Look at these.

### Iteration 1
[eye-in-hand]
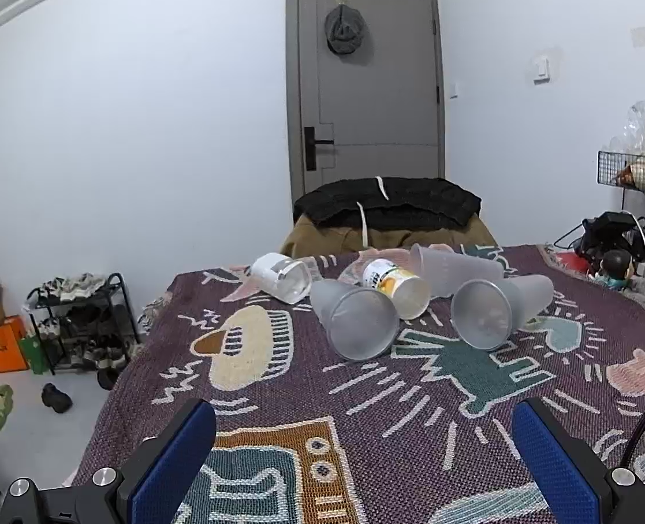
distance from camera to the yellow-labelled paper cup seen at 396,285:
475 mm
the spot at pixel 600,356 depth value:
330 mm
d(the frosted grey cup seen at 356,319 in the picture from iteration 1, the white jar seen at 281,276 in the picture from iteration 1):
199 mm
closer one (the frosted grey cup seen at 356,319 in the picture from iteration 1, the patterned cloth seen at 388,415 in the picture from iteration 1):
The patterned cloth

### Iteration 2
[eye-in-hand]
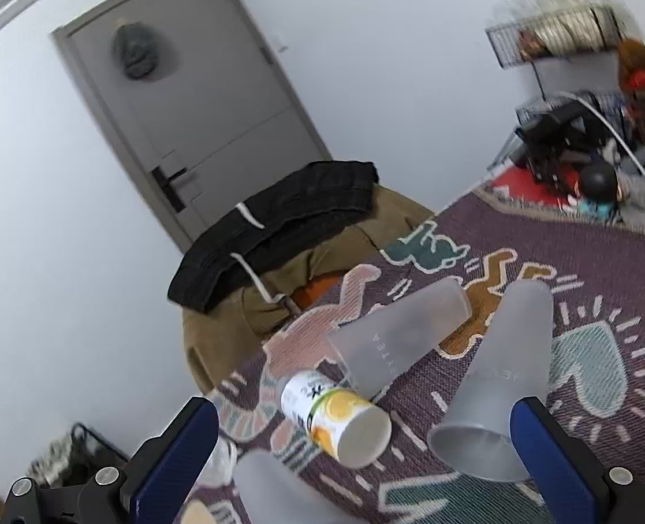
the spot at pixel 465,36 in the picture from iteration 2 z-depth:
760 mm
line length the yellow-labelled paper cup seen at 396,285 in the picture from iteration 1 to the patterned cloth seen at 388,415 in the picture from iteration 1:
208 mm
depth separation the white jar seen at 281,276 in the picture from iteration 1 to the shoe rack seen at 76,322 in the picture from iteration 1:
1064 mm
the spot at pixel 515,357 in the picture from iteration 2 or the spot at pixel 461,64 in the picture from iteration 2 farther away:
The spot at pixel 461,64 in the picture from iteration 2
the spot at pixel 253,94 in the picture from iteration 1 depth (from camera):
1703 mm
